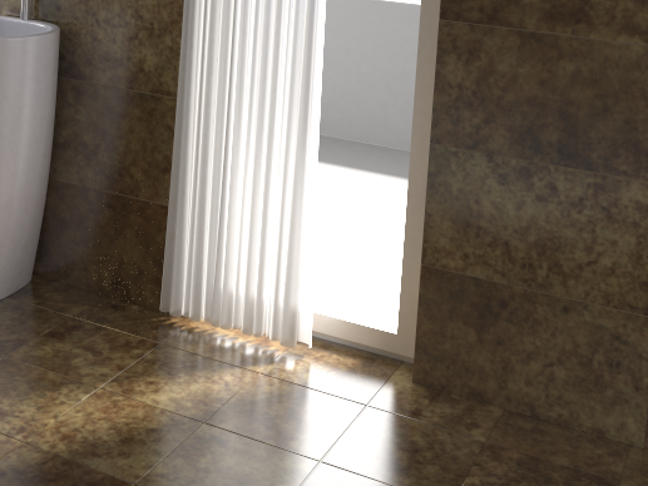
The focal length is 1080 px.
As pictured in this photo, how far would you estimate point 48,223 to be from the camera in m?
3.80

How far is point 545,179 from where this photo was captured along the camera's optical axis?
3.07m

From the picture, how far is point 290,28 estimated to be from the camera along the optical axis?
3.21 meters

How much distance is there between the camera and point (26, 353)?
334 centimetres

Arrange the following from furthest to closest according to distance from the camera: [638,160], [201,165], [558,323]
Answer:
[201,165], [558,323], [638,160]

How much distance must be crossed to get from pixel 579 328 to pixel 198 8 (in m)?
1.42

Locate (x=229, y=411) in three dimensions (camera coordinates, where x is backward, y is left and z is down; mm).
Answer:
(-3148, 260, 440)

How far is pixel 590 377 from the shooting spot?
319 centimetres

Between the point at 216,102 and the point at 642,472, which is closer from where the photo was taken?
the point at 642,472

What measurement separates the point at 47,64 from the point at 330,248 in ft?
5.00

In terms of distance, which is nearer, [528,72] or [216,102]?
[528,72]

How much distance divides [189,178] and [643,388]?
4.66 ft

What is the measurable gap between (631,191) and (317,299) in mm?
1333

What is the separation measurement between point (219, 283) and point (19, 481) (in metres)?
0.97

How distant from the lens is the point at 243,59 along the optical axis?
3283 mm

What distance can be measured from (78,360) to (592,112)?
1.63 m

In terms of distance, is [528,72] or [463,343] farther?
[463,343]

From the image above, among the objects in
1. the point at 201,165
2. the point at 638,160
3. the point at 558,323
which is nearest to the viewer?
the point at 638,160

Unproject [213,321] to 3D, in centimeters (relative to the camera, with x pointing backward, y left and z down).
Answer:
(-356, 35, 24)

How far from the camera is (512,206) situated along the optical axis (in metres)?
3.13

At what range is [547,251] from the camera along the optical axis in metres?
3.13

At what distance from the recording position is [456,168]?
3.16 metres

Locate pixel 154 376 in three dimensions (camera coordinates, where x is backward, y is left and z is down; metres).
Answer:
(-3.29, 0.49, 0.37)
